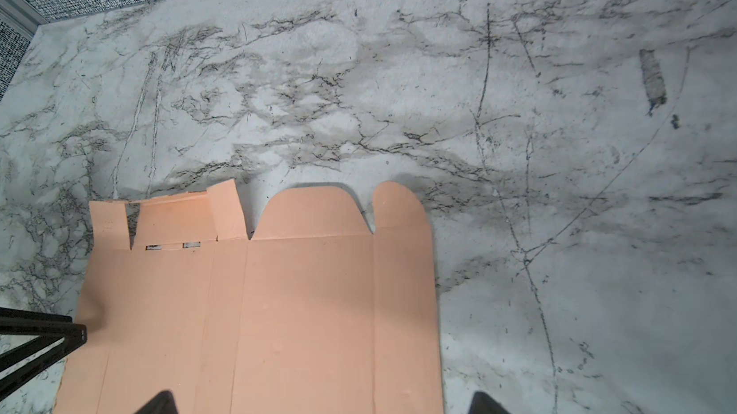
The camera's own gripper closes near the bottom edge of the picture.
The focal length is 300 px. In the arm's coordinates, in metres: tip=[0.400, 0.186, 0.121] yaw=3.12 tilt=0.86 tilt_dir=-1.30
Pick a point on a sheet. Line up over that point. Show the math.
Sheet: pixel (280, 331)
Going straight down, the gripper lands at: (381, 387)
Error right in the picture ≈ -0.073 m
Error up in the picture ≈ 0.033 m
Picture right, in the arm's axes = (cos(yaw), sin(yaw)) = (cos(3.12), sin(3.12)) = (-1.000, 0.022)
Picture up, in the arm's axes = (-sin(yaw), cos(yaw)) = (-0.022, -1.000)
Move = error right × picture right + error up × picture up = -0.073 × (-1.000, 0.022) + 0.033 × (-0.022, -1.000) = (0.072, -0.035) m
Goal = tip + move = (0.400, 0.186) + (0.072, -0.035) = (0.472, 0.151) m
Length of the move = √(0.072² + (-0.035)²) = 0.080 m
Lined up to begin with (within 0.02 m)? 0.080 ≥ 0.02, so no
